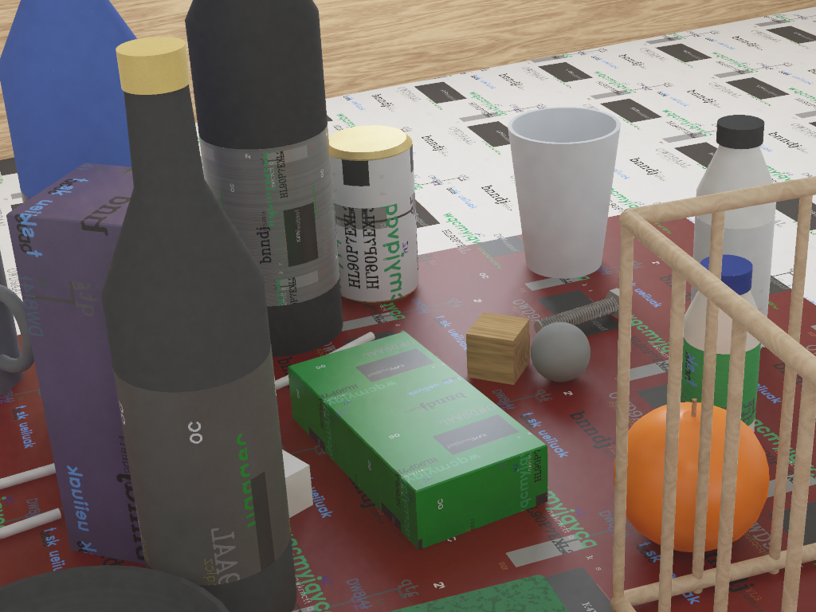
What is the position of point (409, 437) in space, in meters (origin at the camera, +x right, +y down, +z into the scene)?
(0.001, 0.076, 0.791)

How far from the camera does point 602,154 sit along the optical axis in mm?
1012

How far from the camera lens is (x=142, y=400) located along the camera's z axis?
636 mm

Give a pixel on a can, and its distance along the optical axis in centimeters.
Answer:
(374,213), 99.8 centimeters

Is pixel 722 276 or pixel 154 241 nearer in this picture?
pixel 154 241

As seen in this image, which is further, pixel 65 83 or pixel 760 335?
pixel 65 83

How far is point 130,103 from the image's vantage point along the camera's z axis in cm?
59.6

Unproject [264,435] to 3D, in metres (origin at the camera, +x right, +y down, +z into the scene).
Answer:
(-0.069, 0.062, 0.661)

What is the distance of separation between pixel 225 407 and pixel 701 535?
0.252 metres

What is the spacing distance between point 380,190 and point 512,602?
1.306 ft

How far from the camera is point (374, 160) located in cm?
97.9

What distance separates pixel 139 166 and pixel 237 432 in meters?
0.133

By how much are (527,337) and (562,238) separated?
0.135m

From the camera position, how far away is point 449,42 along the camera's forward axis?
3565 millimetres

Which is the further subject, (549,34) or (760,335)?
(549,34)

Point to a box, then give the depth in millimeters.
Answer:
(418,438), 790 millimeters

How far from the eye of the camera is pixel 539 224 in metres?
1.043

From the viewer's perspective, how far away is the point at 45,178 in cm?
82.5

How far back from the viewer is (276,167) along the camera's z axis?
90.7 centimetres
